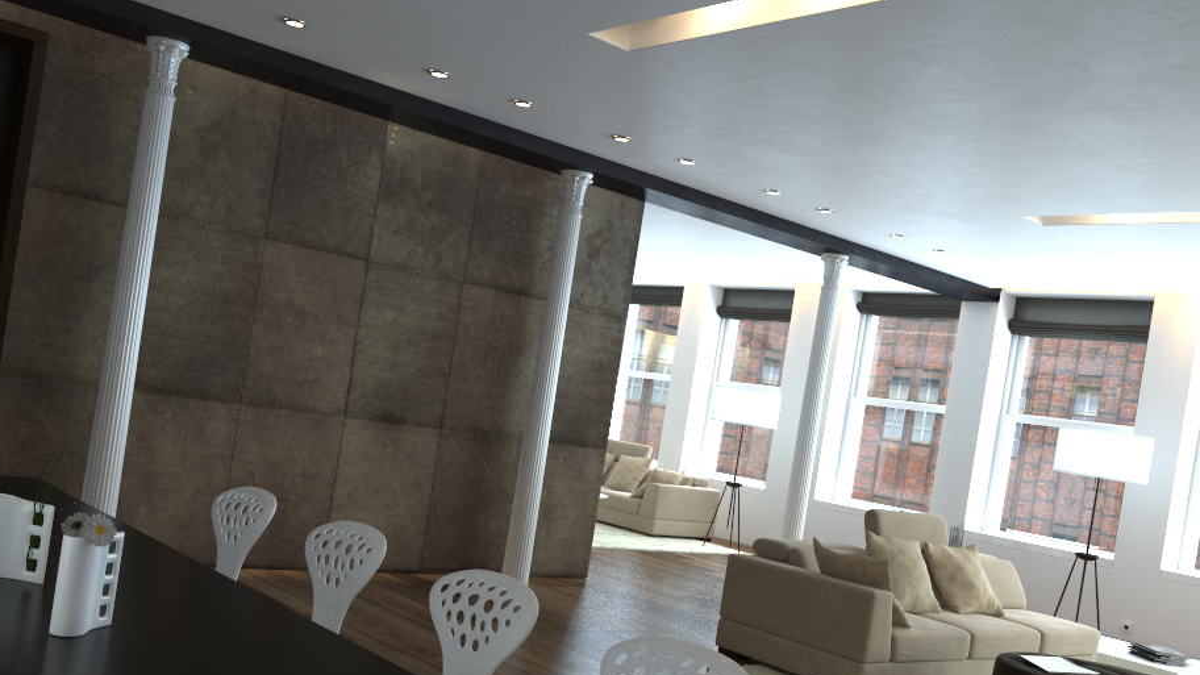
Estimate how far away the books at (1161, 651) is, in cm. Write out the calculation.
Endpoints: (1129, 647), (1186, 657)
True span ≈ 39.4 cm
Apparent span = sqrt((1186 - 1129)^2 + (657 - 647)^2) = 58 px
Focal length ≈ 1170 px
Distance = focal length * true span / apparent span = 1170 * 39.4 / 58 = 794.8 cm
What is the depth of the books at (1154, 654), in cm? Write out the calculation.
Endpoints: (1128, 648), (1186, 660)
True span ≈ 40.4 cm
Apparent span = sqrt((1186 - 1128)^2 + (660 - 648)^2) = 59 px
Distance = focal length * true span / apparent span = 1170 * 40.4 / 59 = 801.2 cm
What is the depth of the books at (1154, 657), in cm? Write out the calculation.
Endpoints: (1128, 650), (1187, 660)
True span ≈ 40.8 cm
Apparent span = sqrt((1187 - 1128)^2 + (660 - 650)^2) = 60 px
Distance = focal length * true span / apparent span = 1170 * 40.8 / 60 = 795.6 cm
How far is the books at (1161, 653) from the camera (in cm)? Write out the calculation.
Endpoints: (1128, 648), (1185, 659)
True span ≈ 39.5 cm
Apparent span = sqrt((1185 - 1128)^2 + (659 - 648)^2) = 58 px
Distance = focal length * true span / apparent span = 1170 * 39.5 / 58 = 796.8 cm
